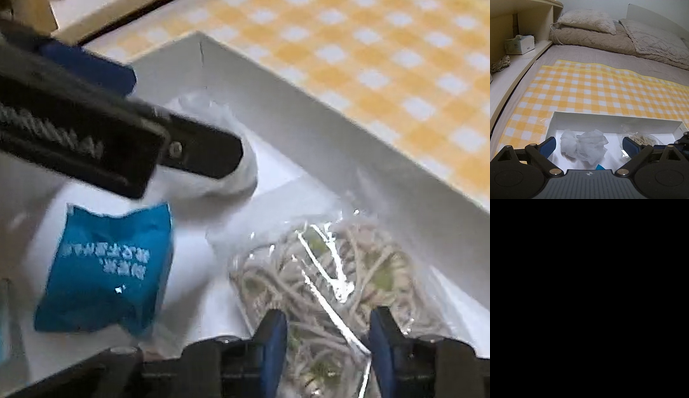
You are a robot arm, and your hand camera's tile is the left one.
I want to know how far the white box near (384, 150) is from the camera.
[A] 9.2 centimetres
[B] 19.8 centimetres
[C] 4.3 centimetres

B

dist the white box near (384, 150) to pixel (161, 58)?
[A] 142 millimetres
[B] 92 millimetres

A

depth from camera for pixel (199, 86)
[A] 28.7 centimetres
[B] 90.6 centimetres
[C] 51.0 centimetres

A

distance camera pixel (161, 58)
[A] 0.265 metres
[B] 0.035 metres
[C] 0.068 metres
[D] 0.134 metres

A

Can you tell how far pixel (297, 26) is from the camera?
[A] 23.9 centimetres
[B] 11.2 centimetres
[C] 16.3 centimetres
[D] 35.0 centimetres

D

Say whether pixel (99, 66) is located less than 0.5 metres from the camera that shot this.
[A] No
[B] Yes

B

